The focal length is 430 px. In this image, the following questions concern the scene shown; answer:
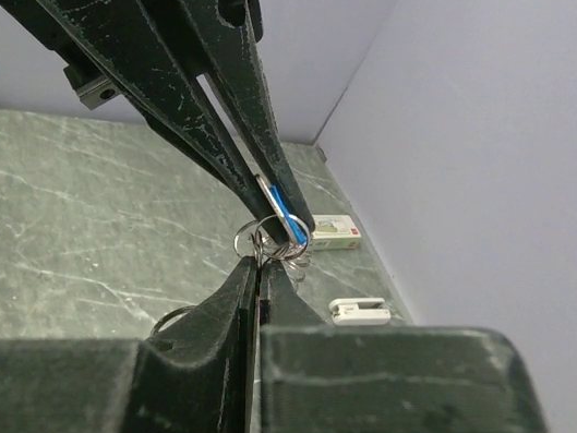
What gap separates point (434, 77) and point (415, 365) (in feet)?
2.582

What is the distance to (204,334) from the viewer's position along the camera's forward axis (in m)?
0.081

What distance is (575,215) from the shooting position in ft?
1.814

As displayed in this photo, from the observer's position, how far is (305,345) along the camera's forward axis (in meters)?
0.033

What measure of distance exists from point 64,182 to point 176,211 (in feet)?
0.562

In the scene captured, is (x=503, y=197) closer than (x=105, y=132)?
Yes

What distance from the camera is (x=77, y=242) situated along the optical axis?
0.584 metres

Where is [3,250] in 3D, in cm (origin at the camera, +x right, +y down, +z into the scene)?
(-36.2, 4.3, 53.3)

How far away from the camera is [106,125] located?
0.758m

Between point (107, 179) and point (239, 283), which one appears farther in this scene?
point (107, 179)

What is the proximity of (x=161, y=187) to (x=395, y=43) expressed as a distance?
50.9 centimetres

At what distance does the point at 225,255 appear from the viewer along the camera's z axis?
67.8 cm

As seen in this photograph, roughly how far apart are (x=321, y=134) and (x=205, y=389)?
3.274ft

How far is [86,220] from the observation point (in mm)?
613

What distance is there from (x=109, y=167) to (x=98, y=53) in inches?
25.27

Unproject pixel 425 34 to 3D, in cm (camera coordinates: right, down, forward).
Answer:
(24.0, -31.9, 75.0)

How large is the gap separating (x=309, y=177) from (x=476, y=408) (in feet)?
2.923

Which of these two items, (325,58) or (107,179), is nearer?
(107,179)

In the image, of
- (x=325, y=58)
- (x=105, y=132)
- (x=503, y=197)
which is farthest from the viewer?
(x=325, y=58)

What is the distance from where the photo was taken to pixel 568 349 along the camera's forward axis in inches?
22.07

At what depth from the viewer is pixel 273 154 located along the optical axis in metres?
0.136

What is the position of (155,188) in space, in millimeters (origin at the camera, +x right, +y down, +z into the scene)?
(-222, -47, 709)

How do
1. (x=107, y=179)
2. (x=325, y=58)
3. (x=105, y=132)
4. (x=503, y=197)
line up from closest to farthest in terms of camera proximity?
(x=503, y=197)
(x=107, y=179)
(x=105, y=132)
(x=325, y=58)
